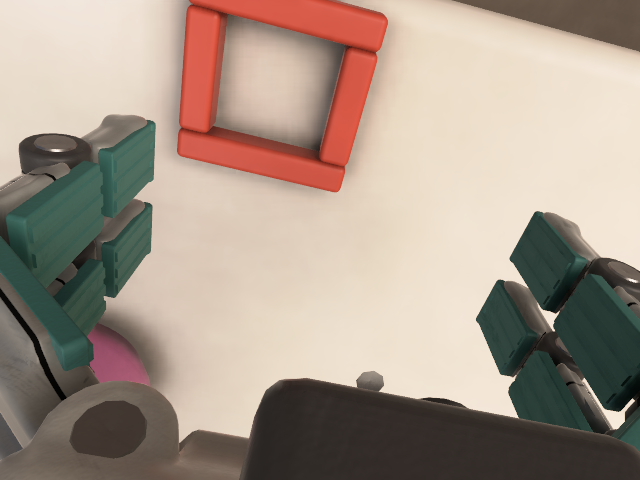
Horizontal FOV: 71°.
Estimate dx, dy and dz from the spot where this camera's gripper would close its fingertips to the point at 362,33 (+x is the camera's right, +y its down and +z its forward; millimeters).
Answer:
(13, -85, 40)

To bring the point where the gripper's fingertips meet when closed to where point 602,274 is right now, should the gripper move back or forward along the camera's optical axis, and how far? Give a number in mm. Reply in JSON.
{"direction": "back", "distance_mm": 35}

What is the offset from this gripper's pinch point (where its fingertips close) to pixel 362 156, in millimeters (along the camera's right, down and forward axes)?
(18, -41, 87)

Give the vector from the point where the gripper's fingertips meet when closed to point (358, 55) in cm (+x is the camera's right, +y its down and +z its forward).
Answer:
(1.2, -7.7, 4.5)

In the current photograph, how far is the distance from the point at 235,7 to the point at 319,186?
89mm

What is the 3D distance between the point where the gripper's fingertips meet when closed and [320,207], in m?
0.106

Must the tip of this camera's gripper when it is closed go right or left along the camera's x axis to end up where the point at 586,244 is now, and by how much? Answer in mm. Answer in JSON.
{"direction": "right", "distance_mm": 72}

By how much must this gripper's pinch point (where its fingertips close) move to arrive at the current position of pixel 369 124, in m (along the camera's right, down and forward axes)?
(0.021, -0.056, 0.078)

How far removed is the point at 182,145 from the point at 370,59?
9.9 cm

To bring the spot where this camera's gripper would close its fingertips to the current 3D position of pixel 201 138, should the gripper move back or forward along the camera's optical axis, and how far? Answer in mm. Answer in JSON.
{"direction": "forward", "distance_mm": 68}

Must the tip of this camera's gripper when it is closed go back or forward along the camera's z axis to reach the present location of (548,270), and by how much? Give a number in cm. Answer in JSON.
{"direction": "back", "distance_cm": 2.1}

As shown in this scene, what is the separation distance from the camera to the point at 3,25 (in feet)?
0.692

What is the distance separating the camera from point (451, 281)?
27.7 cm

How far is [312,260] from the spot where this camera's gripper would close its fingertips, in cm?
12.5

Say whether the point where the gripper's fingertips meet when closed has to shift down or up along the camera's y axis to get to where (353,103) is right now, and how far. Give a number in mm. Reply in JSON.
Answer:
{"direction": "up", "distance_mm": 60}

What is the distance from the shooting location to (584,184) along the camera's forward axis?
0.788 ft

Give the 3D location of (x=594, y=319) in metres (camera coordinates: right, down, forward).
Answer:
(0.067, 0.019, 0.108)

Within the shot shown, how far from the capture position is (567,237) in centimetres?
12.8

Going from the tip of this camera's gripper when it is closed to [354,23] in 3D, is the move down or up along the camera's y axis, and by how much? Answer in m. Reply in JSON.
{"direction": "up", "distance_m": 0.088}

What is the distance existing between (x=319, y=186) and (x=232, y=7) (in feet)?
0.292
